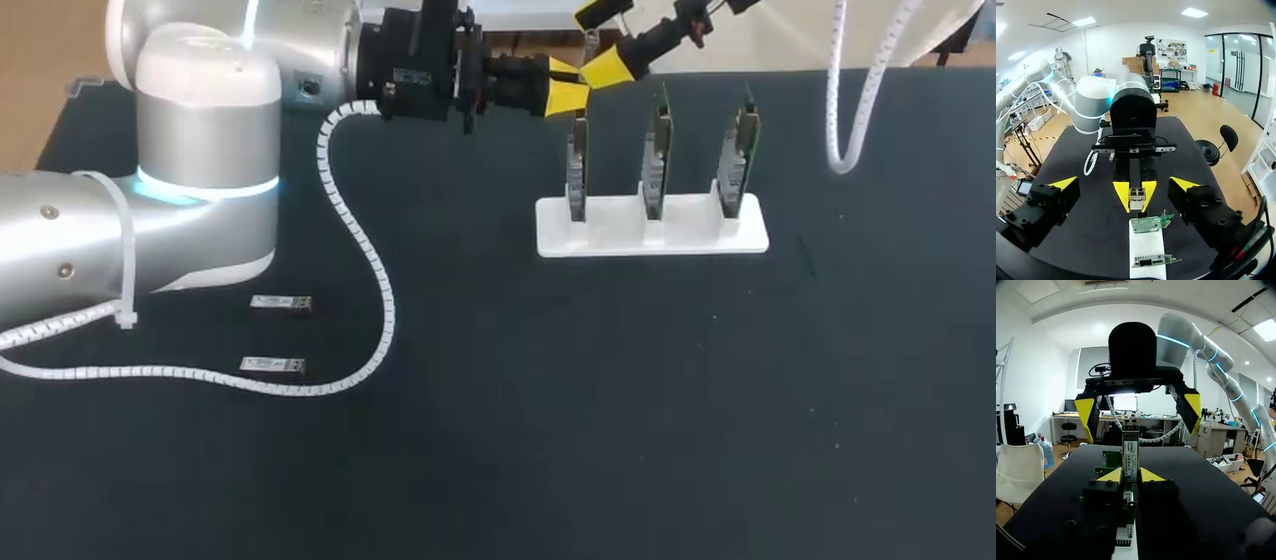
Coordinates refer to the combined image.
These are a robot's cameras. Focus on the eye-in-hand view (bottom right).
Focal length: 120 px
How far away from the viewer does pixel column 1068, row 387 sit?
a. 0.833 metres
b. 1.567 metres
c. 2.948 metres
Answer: c. 2.948 metres
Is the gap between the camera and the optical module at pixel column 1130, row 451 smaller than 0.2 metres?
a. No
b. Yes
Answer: b. Yes
